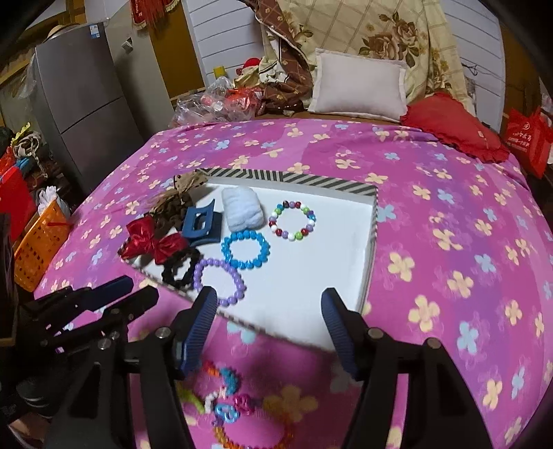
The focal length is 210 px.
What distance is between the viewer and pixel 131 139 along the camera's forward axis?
1.154m

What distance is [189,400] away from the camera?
0.153m

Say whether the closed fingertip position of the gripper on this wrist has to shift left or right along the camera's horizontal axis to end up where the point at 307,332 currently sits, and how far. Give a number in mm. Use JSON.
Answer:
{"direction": "right", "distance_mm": 38}

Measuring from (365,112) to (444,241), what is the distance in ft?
2.164

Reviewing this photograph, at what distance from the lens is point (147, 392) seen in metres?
0.045

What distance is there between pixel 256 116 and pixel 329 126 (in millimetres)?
418

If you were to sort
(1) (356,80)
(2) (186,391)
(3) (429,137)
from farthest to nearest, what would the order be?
1. (1) (356,80)
2. (3) (429,137)
3. (2) (186,391)

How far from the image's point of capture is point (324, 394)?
14.4 centimetres

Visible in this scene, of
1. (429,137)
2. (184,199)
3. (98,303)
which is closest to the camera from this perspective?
(98,303)

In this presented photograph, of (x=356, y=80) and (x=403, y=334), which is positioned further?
(x=356, y=80)

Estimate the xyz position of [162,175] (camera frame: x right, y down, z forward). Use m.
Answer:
(-0.279, -0.165, 0.503)

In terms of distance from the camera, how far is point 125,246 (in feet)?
0.894

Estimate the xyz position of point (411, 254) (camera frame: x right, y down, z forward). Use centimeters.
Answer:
(18.1, 2.3, 21.9)

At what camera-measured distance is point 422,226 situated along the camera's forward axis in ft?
0.798

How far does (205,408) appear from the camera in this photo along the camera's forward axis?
140mm

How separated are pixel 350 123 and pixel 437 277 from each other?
1.669 ft

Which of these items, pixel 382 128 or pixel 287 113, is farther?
pixel 287 113

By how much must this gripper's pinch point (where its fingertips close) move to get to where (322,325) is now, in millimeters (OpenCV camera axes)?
(54, 51, 61)

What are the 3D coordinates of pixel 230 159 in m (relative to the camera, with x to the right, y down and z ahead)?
(-0.086, -0.181, 0.472)

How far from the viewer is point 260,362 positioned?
17.6 cm

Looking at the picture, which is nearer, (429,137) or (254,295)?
(254,295)

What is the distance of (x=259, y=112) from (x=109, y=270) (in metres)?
0.819

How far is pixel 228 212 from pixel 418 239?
0.263m

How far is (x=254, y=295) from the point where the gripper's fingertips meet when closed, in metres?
0.103

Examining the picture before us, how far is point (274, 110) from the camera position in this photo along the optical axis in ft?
2.590

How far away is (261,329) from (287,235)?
123 mm

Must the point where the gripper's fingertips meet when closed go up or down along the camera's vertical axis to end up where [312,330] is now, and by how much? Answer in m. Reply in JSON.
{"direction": "down", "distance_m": 0.055}
